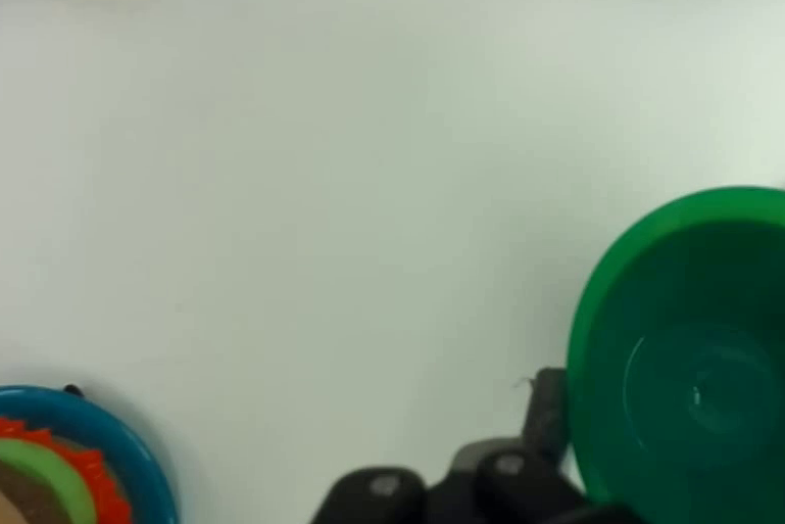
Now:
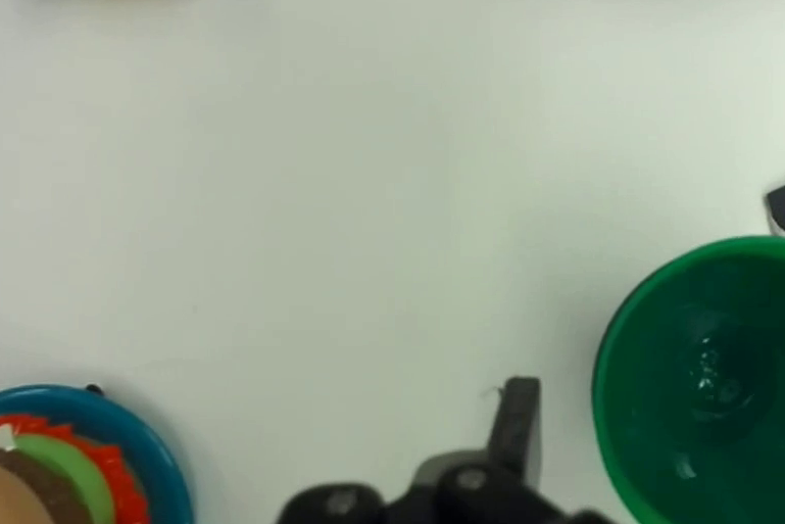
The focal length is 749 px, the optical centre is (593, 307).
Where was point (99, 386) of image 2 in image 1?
[77, 386]
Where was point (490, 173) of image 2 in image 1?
[484, 173]
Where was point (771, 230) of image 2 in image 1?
hidden
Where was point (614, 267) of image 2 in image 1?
hidden
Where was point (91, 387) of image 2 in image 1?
[69, 388]
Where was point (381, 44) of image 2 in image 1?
[372, 35]
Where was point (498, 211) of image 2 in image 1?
[492, 213]
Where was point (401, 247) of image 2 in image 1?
[392, 248]
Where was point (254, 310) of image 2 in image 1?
[239, 309]
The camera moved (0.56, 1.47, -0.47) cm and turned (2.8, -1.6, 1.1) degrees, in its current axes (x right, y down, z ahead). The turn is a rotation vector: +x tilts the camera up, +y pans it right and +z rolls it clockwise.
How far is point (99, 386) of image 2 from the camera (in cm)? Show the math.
Same point in image 1: (77, 386)
Lens distortion: small
With the camera's turn undone = (77, 386) rotated by (-2.8, 1.6, -1.1) degrees = (106, 431)
Shift in y = 431 - 386 = 45 px
Pixels from centre = 431 - 307 = 124 px
Depth = (focal length * move down - pixels from centre * move ahead) / shift = (749 * 1.47 - 124 * (-0.47)) / 45 = (1101.03 - (-58.28)) / 45 = 1159.31 / 45 = 25.8 cm
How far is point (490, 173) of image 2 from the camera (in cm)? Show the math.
Same point in image 1: (484, 173)
Lens distortion: small
With the camera's turn undone = (484, 173) rotated by (-2.8, 1.6, -1.1) degrees = (504, 213)
Shift in y = 213 - 173 = 40 px
Pixels from centre = 213 - 307 = -94 px
Depth = (focal length * move down - pixels from centre * move ahead) / shift = (749 * 1.47 - (-94) * (-0.47)) / 40 = (1101.03 - 44.18) / 40 = 1056.85 / 40 = 26.4 cm
